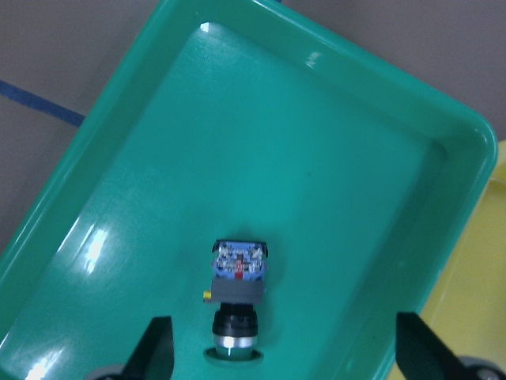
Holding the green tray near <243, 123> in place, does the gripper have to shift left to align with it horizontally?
yes

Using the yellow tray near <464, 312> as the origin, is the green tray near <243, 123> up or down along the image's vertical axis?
up

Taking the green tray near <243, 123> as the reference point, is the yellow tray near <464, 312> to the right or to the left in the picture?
right

